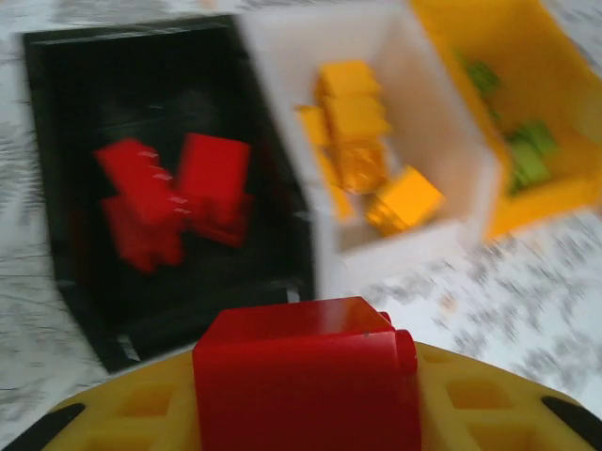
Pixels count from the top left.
**Quick one: depth of the spot at pixel (78, 260)? Round it. Reply in plain English.**
Maybe 16 cm.

**Quick one: depth of the spot at pixel (344, 166)? Round it. Reply in plain English.**
Maybe 26 cm.

**Quick one: depth of the spot at pixel (571, 289)? Round it. Reply in plain English.**
Maybe 29 cm.

**Quick one: depth of the spot at pixel (232, 102)? Round it. Reply in plain English.**
Maybe 25 cm.

**Quick one: depth of the spot at pixel (454, 261)? Round it. Reply in plain English.**
Maybe 28 cm.

**Quick one: depth of the spot at pixel (51, 90)? Round it. Reply in plain English.**
Maybe 19 cm.

